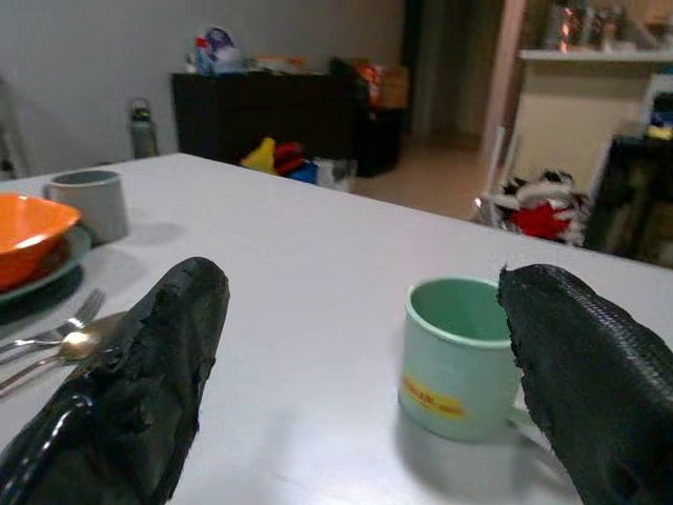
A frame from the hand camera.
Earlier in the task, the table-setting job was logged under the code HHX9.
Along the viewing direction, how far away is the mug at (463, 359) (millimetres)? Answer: ~233 millimeters
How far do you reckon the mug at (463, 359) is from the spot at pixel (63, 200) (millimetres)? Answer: ~469 millimeters
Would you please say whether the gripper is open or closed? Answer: It is open.
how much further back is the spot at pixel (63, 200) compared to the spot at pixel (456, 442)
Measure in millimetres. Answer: ~221 millimeters
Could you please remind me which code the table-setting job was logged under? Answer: The job was logged under the code HHX9.
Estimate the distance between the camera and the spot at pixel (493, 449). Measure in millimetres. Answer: ~259 millimeters
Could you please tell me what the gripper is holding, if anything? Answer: The gripper is not holding anything.
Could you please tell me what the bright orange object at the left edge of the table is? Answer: It is an orange bowl.
